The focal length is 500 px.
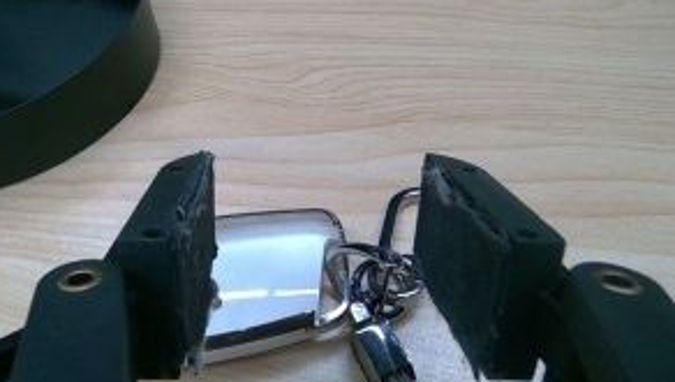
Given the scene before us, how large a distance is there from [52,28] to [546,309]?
0.813ft

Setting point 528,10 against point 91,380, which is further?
point 528,10

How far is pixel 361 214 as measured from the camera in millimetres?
168

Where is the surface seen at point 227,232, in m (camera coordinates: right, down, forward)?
(-0.032, 0.012, 0.144)

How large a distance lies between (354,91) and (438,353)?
0.11 m

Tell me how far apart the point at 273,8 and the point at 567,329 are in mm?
215

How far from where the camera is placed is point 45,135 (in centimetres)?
16.6

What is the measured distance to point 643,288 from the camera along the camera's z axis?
7.2 centimetres

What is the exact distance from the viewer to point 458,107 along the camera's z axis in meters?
0.20

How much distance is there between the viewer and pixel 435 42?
0.751ft

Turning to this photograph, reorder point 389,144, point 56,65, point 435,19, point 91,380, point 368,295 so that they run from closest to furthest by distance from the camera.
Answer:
point 91,380 < point 368,295 < point 389,144 < point 56,65 < point 435,19

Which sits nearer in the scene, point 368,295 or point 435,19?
point 368,295

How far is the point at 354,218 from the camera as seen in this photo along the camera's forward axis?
0.546ft

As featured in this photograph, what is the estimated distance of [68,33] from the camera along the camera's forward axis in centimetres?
22.6

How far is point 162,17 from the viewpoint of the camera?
9.49 inches

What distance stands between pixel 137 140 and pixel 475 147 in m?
0.13

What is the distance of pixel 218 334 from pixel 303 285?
0.03 m

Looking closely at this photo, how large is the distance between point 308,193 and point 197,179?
8.1cm

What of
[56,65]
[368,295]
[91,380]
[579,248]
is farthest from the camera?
[56,65]

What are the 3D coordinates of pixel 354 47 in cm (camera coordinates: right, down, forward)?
(0.7, -6.4, 22.6)

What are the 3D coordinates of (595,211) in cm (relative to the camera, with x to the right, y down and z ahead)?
(8.1, 0.6, 17.1)

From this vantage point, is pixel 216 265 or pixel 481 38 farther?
pixel 481 38

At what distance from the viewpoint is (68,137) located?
0.571 feet
